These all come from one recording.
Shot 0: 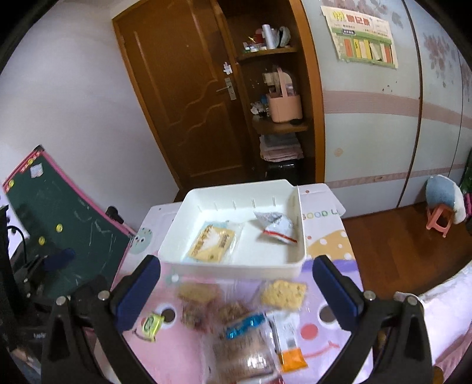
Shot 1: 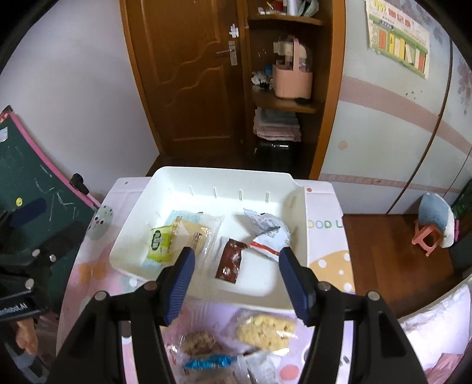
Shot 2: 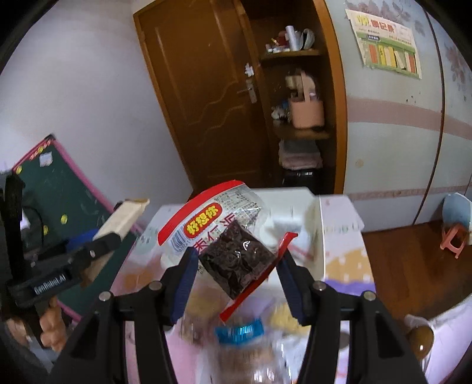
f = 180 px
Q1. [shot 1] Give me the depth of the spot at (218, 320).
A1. 25.6cm.

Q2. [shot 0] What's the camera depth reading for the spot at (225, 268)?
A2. 32.8cm.

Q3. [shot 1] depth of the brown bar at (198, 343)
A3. 20.9cm.

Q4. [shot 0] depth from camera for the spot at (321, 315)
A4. 26.8cm.

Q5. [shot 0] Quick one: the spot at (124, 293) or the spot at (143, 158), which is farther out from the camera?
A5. The spot at (143, 158).

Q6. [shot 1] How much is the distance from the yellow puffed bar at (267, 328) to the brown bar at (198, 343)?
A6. 10.8cm.

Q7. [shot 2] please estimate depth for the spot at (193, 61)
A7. 106.7cm.

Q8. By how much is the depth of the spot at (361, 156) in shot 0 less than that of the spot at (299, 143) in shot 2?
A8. 35.2cm.

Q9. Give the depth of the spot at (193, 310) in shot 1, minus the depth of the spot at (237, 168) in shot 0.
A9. -143.3cm.

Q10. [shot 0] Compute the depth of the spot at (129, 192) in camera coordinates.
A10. 114.7cm.

